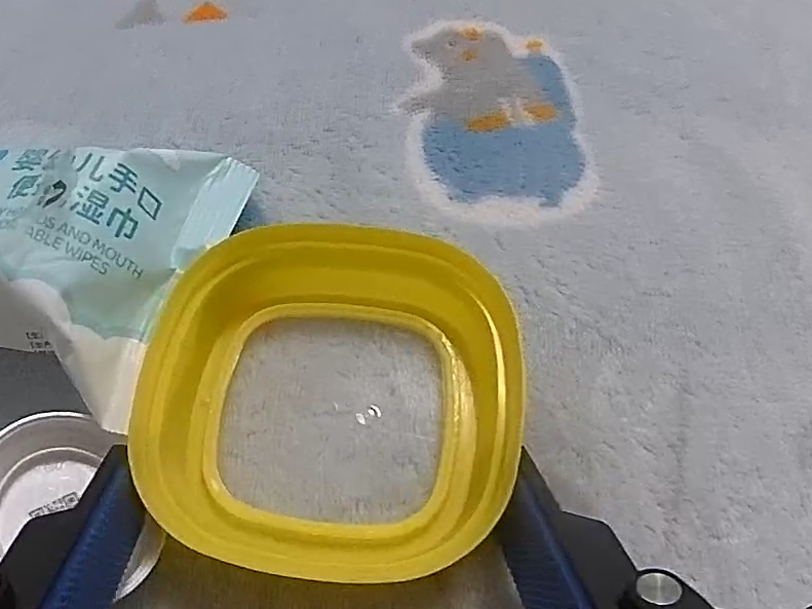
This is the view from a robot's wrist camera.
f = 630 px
What depth does the camera see the yellow-rimmed lid at? -> about 0.138 metres
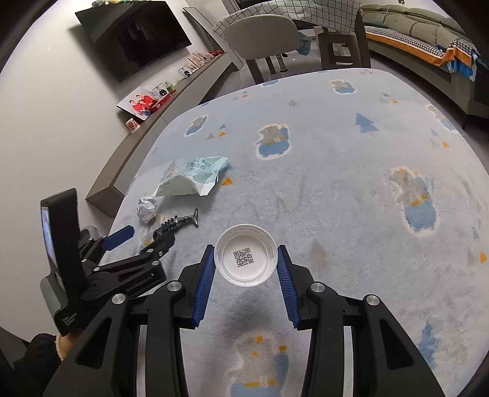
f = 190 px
What depth does the camera see the white round lid at? -> about 0.119 metres
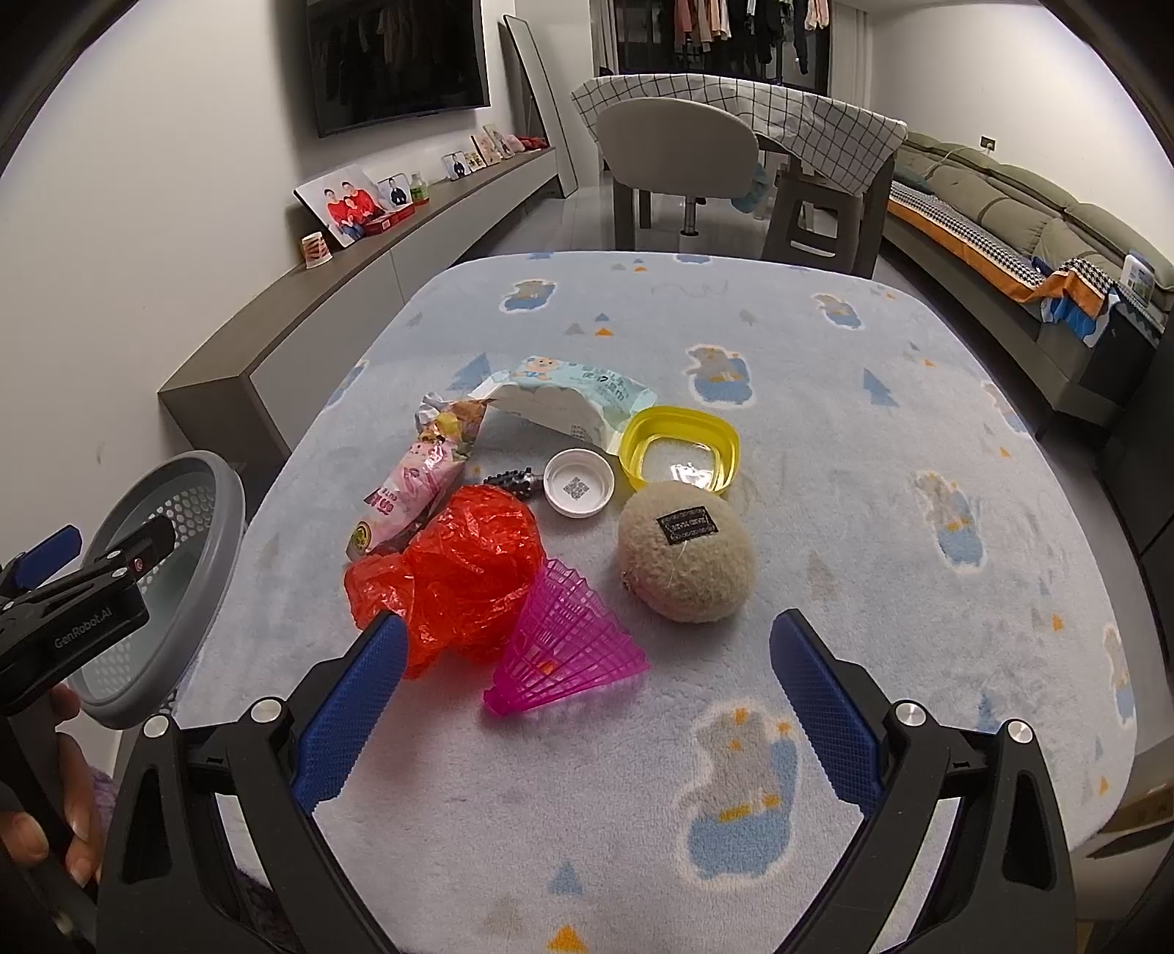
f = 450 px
What depth does the camera see the pale wet-wipe pack at? -> about 0.274 metres
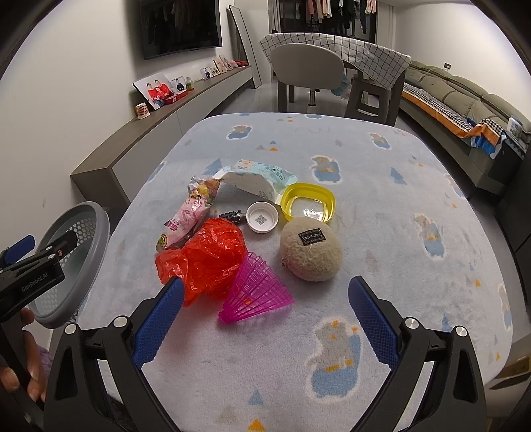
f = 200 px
What depth does the camera see the red plastic bag at? -> about 0.178 metres
